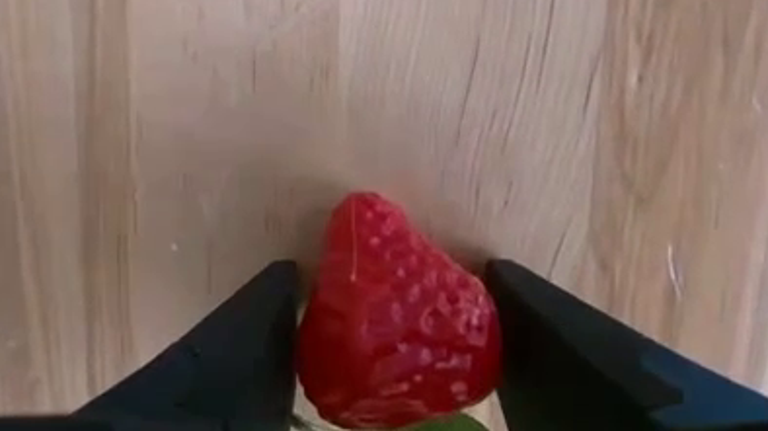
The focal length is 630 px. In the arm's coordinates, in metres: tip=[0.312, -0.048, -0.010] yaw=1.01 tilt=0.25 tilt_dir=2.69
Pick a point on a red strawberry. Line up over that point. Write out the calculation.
Red strawberry: at (398, 336)
Where the gripper would land: (399, 287)
Offset right in the picture ≈ -0.002 m
Offset up in the picture ≈ 0.001 m
Picture right, in the arm's axes = (cos(yaw), sin(yaw)) = (cos(1.01), sin(1.01)) = (0.532, 0.847)
Picture up, in the arm's axes = (-sin(yaw), cos(yaw)) = (-0.847, 0.532)
Move = offset right × picture right + offset up × picture up = -0.002 × (0.532, 0.847) + 0.001 × (-0.847, 0.532) = (-0.002, -0.001) m
Goal = tip + move = (0.312, -0.048) + (-0.002, -0.001) = (0.310, -0.049) m
Distance to move = √((-0.002)² + (-0.001)²) = 0.002 m
Lined up to begin with (within 0.02 m)? 0.002 < 0.02, so yes
